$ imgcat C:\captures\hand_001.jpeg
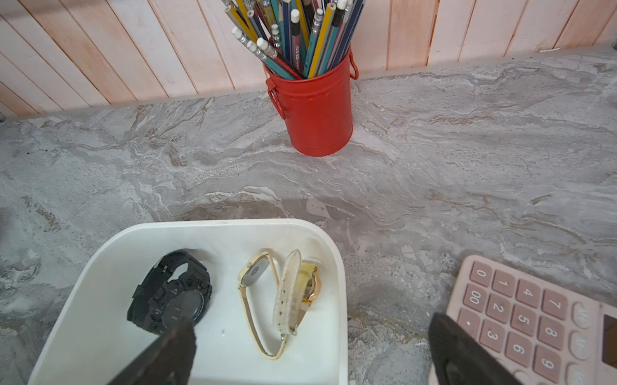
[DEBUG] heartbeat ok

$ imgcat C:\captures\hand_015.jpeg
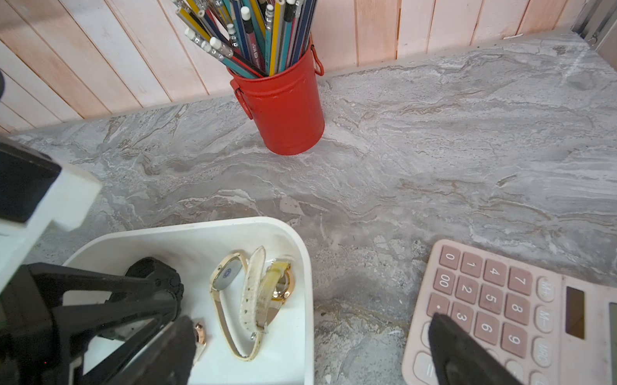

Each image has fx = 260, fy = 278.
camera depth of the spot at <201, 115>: 45 centimeters
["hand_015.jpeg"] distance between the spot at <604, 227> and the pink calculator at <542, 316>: 12 centimeters
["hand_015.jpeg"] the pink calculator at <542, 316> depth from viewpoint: 19 centimeters
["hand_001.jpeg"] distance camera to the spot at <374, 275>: 26 centimeters
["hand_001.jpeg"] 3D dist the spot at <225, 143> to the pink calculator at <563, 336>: 42 centimeters
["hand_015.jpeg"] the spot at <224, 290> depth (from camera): 28 centimeters
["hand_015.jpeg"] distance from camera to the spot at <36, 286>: 15 centimeters
